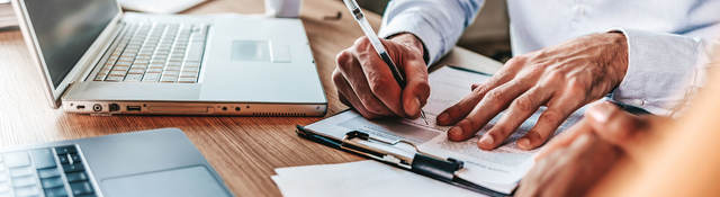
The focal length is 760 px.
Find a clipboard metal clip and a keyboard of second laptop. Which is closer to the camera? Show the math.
Clipboard metal clip: pixel (402, 160), depth ≈ 64.0 cm
Keyboard of second laptop: pixel (155, 53), depth ≈ 82.0 cm
Depths: 64.0 < 82.0
Closer: clipboard metal clip
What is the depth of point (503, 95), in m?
0.728
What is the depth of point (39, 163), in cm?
58.1
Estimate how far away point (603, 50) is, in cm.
78.1
